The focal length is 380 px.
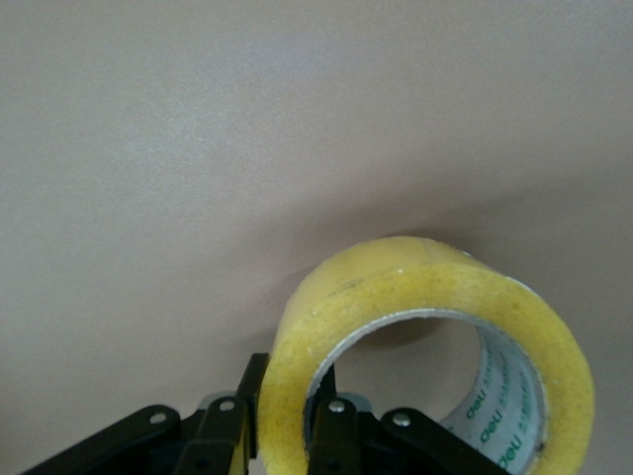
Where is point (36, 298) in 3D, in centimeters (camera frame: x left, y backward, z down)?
(15.5, -20.8, 3.3)

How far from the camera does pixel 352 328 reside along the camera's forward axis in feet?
0.387

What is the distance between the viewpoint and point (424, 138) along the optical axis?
0.613 ft

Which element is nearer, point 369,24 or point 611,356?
point 369,24

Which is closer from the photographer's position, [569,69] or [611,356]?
[569,69]

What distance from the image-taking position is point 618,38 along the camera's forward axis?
0.575 feet

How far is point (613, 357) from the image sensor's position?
201mm

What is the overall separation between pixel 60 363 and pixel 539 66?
0.967 feet

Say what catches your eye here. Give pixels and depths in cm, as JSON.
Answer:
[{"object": "tape", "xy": [397, 287], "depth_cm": 11.5}]

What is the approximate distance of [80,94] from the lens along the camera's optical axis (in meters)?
0.186

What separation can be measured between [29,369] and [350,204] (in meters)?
0.204

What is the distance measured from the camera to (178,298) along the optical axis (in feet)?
0.673

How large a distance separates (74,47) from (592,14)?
0.243 meters

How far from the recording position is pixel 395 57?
18.1 centimetres

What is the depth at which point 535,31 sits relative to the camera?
0.578 feet

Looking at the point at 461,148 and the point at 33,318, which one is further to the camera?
the point at 33,318

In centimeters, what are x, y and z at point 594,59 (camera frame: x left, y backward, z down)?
(-12.9, -17.7, -8.4)
